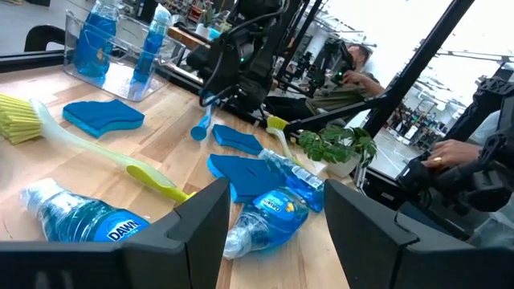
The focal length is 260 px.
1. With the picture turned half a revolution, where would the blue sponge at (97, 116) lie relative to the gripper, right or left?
right
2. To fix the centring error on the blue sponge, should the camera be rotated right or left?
left
